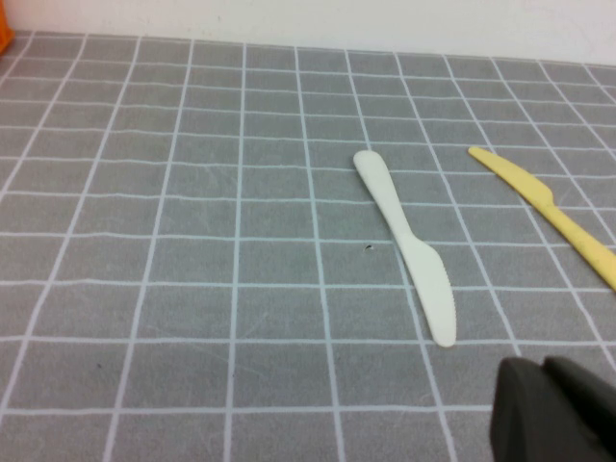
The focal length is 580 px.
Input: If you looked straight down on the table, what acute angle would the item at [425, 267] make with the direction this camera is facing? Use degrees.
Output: ~18 deg
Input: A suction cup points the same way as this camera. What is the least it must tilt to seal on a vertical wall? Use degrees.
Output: ~41 deg
